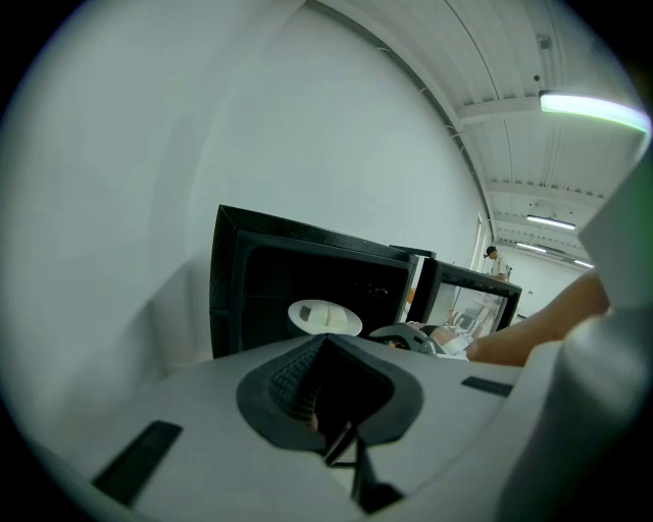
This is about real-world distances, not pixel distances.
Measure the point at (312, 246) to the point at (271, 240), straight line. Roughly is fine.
5cm

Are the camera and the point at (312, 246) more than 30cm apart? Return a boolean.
false

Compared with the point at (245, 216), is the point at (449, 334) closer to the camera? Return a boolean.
false

